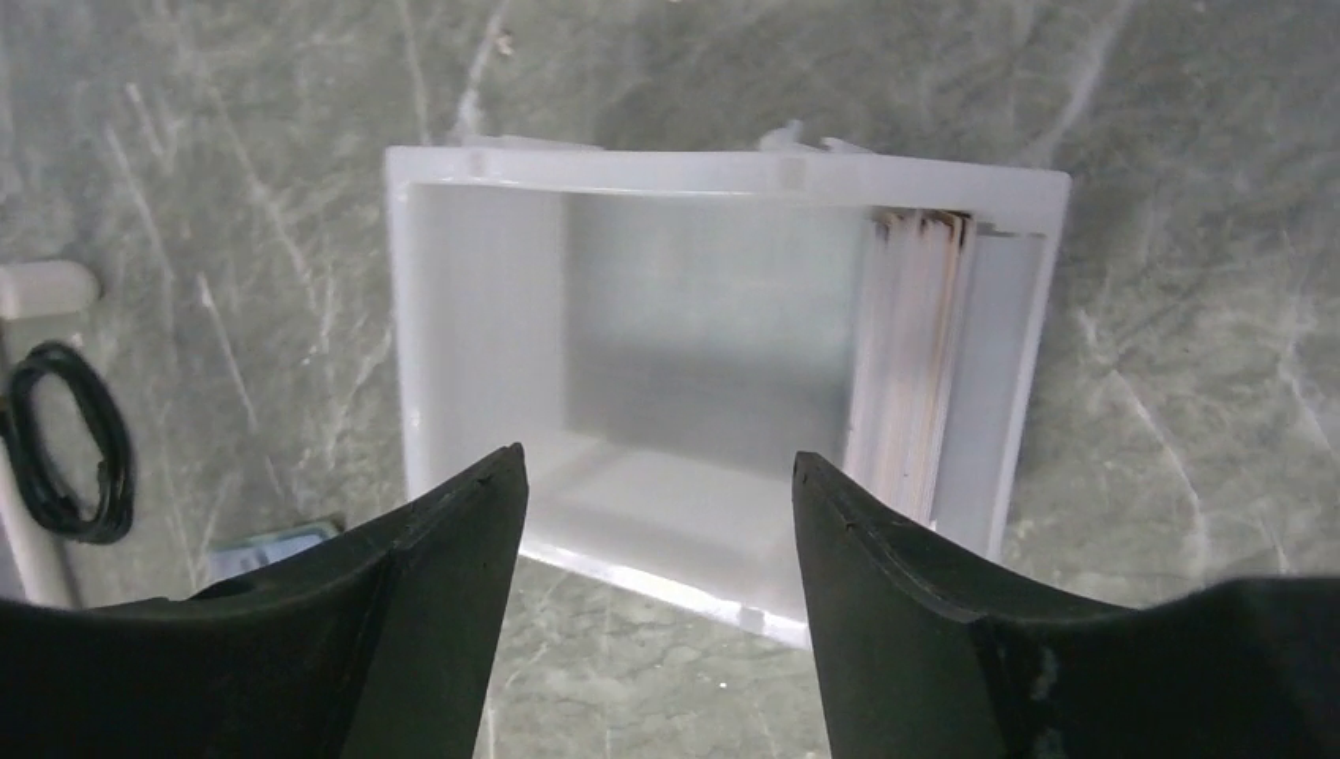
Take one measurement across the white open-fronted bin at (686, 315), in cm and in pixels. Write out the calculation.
Actual size ≈ 18.0 cm
Edges: (402, 388), (1026, 397)
Size in pixels = √((1026 − 402)² + (397 − 388)²) = 624 px
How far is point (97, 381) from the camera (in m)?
0.486
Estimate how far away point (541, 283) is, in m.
0.262
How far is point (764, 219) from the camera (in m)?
0.236
